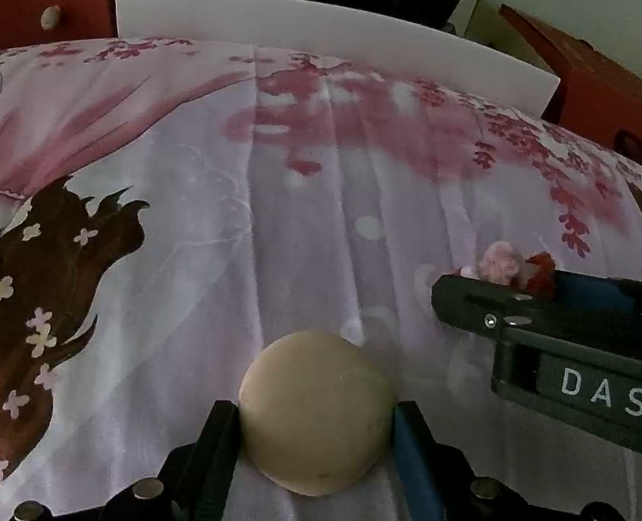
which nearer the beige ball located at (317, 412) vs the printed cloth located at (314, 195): the beige ball
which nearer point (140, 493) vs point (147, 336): point (140, 493)
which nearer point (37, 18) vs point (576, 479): point (576, 479)
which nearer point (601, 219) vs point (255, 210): point (255, 210)
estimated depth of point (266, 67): 26.3cm
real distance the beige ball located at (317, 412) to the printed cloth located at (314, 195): 10.9cm
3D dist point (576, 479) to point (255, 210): 17.6cm
